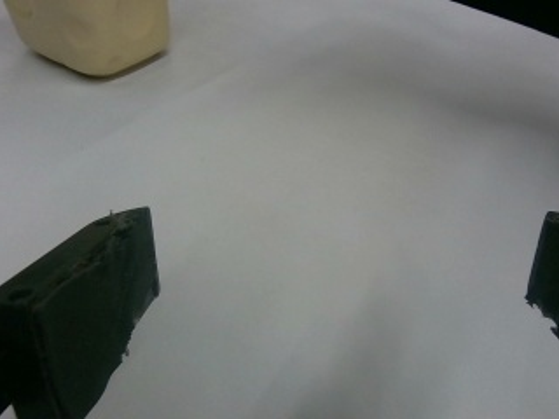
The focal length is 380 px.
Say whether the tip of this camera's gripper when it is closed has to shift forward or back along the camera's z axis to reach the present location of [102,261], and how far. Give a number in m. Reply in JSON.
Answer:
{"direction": "back", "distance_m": 0.041}

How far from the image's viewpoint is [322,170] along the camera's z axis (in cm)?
23.3

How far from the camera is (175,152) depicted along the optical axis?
231mm

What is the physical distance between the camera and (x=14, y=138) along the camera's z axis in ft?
0.741

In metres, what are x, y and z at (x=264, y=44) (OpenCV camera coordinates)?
(-0.013, -0.147, 0.340)

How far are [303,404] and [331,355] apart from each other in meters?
0.023

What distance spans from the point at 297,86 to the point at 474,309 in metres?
0.206

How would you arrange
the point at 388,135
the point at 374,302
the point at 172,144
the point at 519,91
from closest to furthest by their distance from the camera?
the point at 374,302
the point at 172,144
the point at 388,135
the point at 519,91

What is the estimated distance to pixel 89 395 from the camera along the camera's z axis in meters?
0.067

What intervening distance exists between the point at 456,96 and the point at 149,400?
313 mm

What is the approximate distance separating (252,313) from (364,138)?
0.151 m

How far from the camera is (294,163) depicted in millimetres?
236

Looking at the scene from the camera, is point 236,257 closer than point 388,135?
Yes

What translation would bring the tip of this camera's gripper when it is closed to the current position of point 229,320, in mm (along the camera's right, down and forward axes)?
(-39, 39, 50)

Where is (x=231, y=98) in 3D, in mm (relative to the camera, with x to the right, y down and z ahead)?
(-34, -80, 276)

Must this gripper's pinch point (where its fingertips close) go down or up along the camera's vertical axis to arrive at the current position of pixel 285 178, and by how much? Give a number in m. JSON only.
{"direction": "up", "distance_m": 0.026}

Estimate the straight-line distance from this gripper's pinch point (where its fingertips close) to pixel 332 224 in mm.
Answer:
93

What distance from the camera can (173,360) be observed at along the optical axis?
0.150 metres

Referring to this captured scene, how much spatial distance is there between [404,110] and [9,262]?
0.868ft

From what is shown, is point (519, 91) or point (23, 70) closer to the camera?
point (23, 70)

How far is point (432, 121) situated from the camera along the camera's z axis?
0.284 metres

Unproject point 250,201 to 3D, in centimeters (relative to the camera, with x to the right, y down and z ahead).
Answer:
(-1.5, -0.4, 21.0)

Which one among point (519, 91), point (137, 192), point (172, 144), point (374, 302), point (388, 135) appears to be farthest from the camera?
point (519, 91)

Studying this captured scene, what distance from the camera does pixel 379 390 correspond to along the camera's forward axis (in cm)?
14.8

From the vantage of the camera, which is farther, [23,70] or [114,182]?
[23,70]

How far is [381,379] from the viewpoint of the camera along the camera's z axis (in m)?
0.151

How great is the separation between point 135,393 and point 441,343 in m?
0.126
